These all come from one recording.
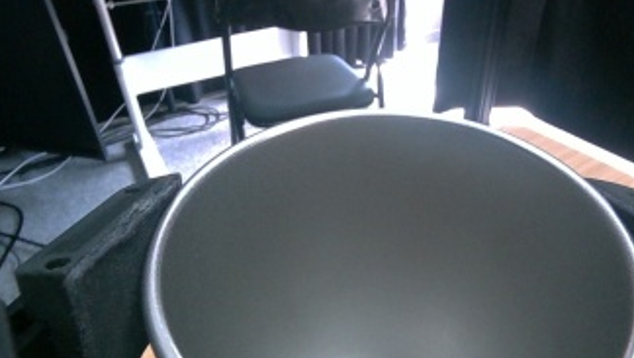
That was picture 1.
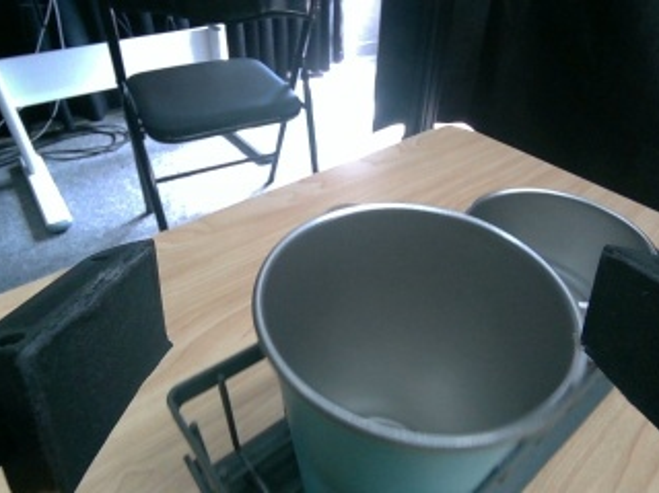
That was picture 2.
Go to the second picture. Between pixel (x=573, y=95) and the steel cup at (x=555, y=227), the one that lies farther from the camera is pixel (x=573, y=95).
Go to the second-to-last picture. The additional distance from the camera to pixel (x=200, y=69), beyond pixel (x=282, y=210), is 5.5ft.
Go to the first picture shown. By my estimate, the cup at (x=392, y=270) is 0.4ft from the camera.
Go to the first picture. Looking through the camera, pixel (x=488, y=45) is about 4.7ft away.
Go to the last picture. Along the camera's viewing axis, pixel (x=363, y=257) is 0.5ft out.
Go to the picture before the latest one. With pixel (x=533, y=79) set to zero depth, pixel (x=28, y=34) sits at -0.7ft.
